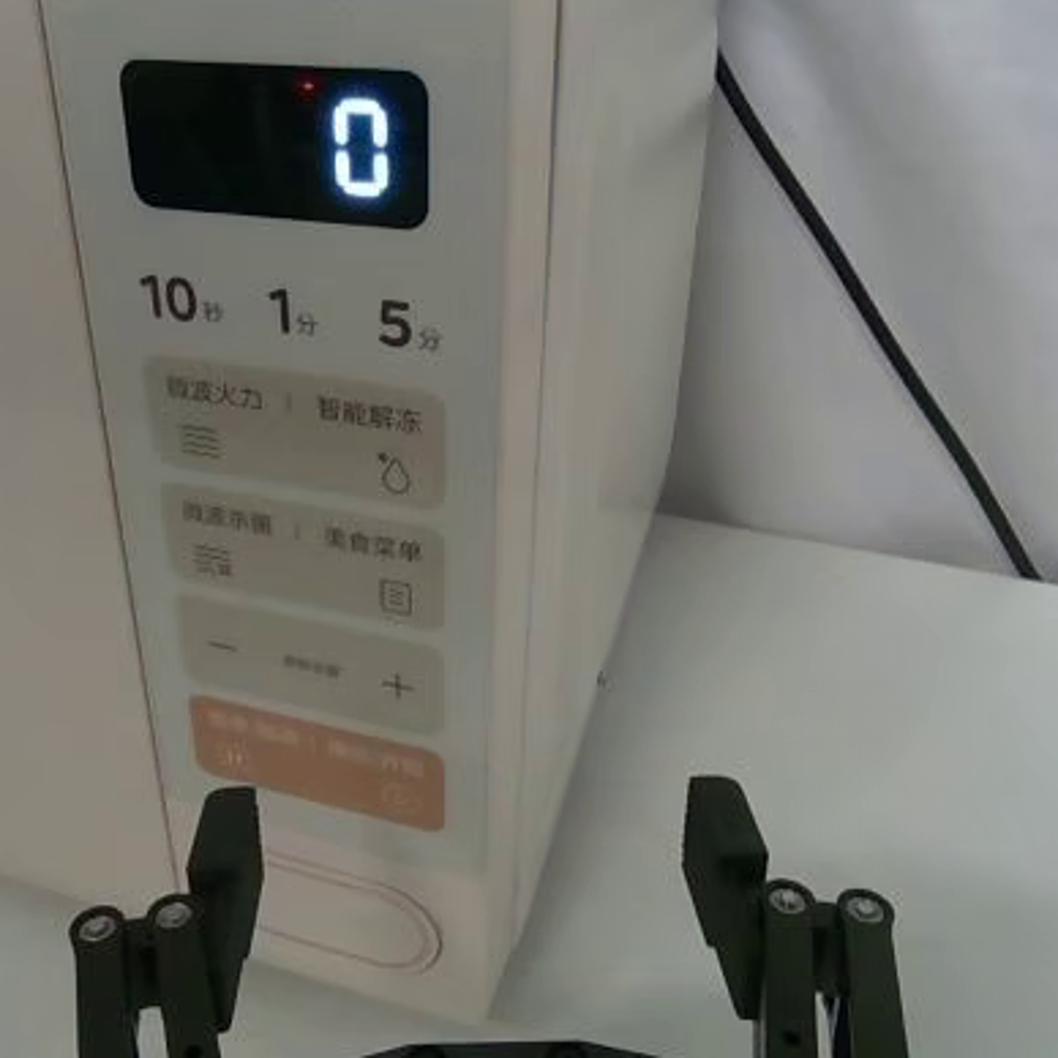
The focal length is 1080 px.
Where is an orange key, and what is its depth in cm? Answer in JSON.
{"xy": [323, 762], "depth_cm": 23.2}
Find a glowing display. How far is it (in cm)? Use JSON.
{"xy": [276, 148], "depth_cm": 17.2}
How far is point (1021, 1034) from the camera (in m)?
0.267
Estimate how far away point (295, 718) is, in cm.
22.9
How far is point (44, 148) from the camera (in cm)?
18.6
